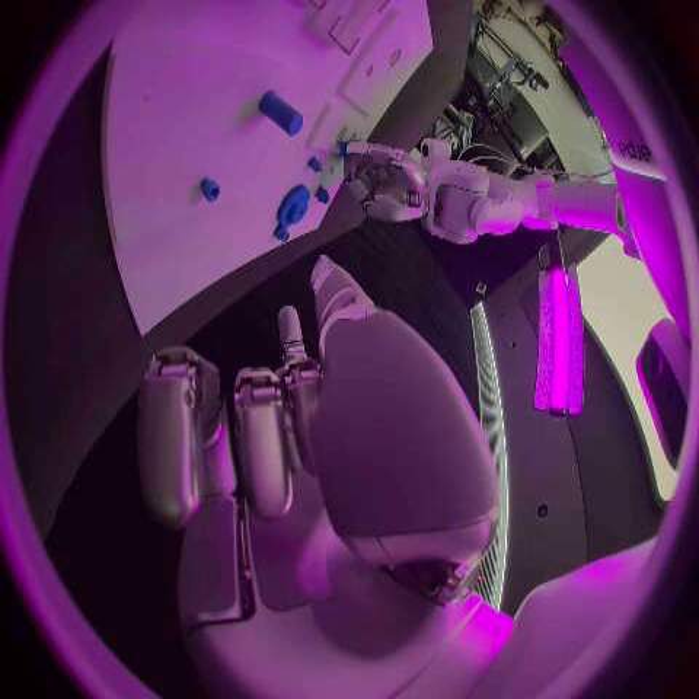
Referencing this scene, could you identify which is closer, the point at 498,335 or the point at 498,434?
the point at 498,434

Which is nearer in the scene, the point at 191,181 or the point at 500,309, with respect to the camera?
the point at 191,181

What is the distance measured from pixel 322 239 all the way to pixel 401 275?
51.58 inches

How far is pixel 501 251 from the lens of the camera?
7.288 ft

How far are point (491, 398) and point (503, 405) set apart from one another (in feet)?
0.56

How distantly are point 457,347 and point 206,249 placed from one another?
222.8 centimetres

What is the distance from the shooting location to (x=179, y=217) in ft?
0.38

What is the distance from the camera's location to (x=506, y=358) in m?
1.75

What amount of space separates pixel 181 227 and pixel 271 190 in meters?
0.12

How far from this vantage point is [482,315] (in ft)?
8.07

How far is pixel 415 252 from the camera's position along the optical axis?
2169 mm

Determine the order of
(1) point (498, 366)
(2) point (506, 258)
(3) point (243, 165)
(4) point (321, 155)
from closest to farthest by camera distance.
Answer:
(3) point (243, 165) → (4) point (321, 155) → (1) point (498, 366) → (2) point (506, 258)

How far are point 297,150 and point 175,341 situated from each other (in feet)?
0.88

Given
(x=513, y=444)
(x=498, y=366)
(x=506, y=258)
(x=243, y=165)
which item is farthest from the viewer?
(x=506, y=258)

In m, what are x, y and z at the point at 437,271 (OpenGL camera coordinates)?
(1.278, 0.846, -2.413)

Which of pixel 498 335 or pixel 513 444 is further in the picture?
pixel 498 335

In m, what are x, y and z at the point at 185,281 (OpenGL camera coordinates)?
(-0.181, 0.062, -0.177)

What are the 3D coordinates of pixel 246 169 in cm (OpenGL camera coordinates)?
(-9.4, 13.9, -14.6)

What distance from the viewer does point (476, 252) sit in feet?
7.70

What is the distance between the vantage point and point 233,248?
224 millimetres

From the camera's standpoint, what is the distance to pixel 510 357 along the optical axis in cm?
169.0

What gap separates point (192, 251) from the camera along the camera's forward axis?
0.520 ft

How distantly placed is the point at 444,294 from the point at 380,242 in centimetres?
110.0
